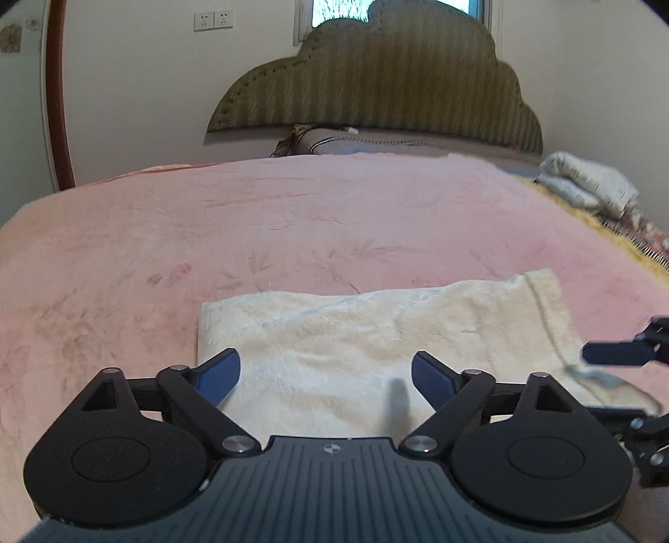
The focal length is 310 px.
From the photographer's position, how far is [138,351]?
0.682ft

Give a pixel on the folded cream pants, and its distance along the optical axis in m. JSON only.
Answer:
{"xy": [376, 334], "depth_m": 0.186}

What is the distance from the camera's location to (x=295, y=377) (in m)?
0.158

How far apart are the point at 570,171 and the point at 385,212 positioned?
869 millimetres

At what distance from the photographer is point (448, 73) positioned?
4.391ft

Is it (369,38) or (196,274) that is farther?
(369,38)

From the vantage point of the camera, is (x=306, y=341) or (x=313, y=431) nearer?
(x=313, y=431)

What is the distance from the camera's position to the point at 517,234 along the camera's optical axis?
1.412ft

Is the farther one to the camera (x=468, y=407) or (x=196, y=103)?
(x=196, y=103)

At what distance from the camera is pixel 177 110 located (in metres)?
1.141

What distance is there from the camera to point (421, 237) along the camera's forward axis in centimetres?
38.4

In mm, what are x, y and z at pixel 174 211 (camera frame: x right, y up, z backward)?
(-226, 104, -402)

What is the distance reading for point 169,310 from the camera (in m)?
0.250

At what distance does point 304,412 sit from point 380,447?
89mm

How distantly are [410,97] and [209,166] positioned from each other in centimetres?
127.3

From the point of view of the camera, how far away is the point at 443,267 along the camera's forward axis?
1.088ft

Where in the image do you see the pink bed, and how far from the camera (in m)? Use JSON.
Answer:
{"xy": [293, 216], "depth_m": 0.408}

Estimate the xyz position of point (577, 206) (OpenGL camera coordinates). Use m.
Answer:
(0.758, 0.237, -0.726)

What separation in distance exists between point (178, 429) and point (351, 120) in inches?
61.33
